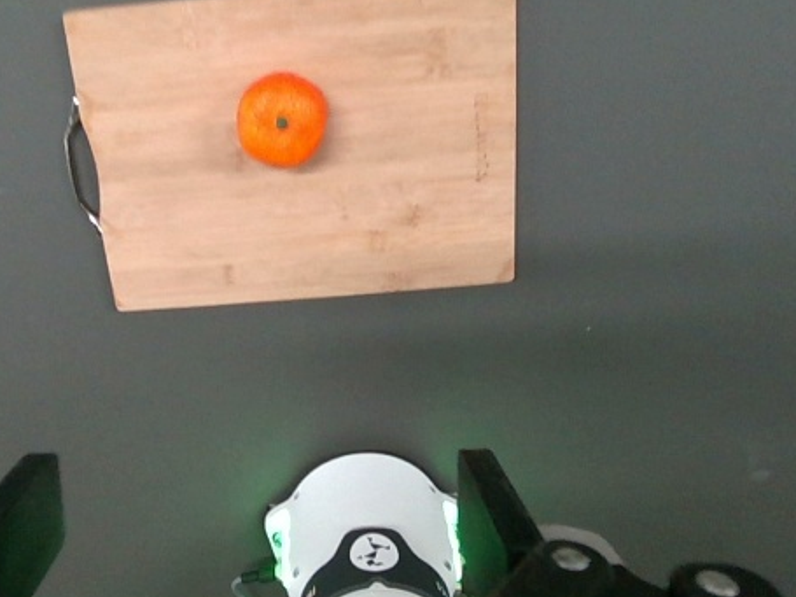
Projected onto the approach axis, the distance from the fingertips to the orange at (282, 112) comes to 0.307m.
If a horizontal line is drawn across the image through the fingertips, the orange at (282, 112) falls above it.
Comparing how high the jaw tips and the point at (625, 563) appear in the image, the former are higher.
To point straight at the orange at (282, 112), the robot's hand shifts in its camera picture up.
